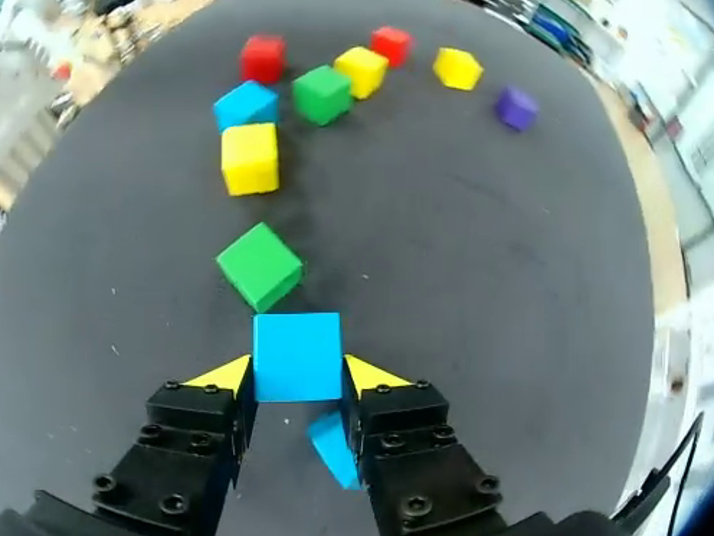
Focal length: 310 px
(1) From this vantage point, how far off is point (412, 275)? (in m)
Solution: 0.182 metres
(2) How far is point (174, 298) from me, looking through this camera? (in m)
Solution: 0.150 metres
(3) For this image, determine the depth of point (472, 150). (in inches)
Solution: 9.0 inches
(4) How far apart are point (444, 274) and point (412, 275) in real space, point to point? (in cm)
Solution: 2.2 centimetres
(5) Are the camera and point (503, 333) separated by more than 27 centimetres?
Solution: No
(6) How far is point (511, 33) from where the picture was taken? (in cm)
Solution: 37.4 centimetres
